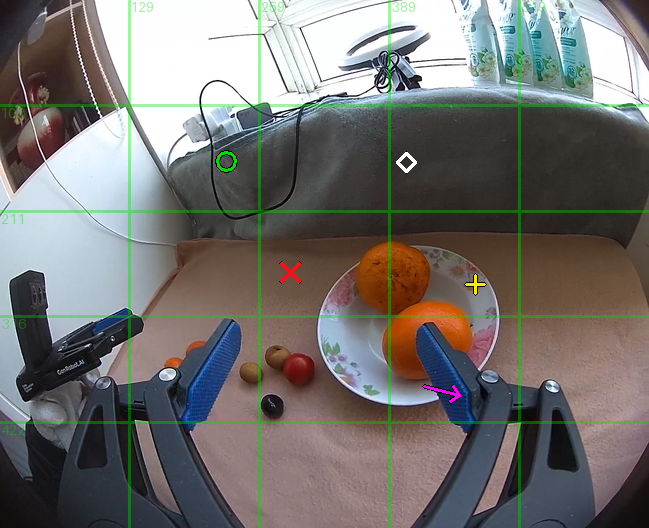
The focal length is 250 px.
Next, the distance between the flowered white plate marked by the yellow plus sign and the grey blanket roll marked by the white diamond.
Just about 14.6 centimeters.

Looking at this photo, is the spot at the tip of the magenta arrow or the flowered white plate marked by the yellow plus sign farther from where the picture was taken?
The flowered white plate marked by the yellow plus sign, it's more distant.

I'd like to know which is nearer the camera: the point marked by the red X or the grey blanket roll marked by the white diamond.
That would be the grey blanket roll marked by the white diamond.

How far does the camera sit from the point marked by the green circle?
That's 32.3 centimeters.

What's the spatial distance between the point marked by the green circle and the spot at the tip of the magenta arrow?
Close to 36.9 centimeters.

